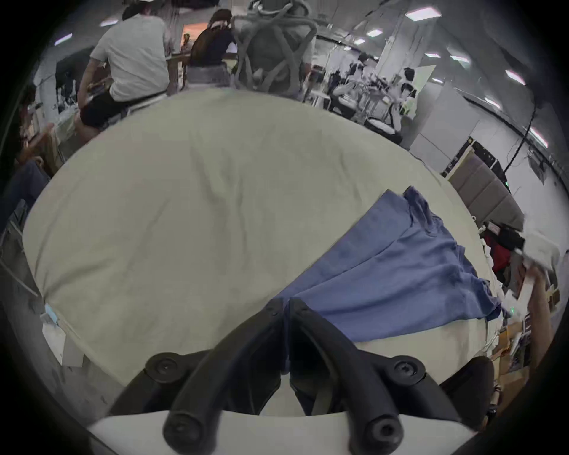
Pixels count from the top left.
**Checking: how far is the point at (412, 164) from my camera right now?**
about 68.2 centimetres

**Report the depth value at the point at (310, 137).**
about 46.1 centimetres

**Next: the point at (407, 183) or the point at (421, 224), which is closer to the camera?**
the point at (421, 224)

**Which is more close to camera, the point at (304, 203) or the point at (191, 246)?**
the point at (191, 246)

